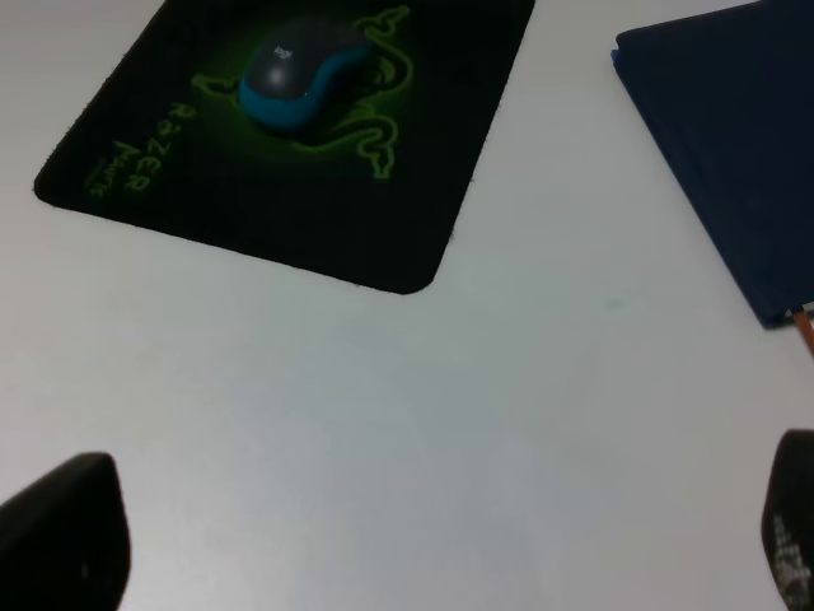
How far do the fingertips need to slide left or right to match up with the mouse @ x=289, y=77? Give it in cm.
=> left by 7
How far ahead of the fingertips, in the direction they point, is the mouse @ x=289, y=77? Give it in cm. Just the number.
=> 36
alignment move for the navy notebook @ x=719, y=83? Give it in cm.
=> right by 18, up by 2
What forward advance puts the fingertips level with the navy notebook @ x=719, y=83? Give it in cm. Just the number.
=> 37
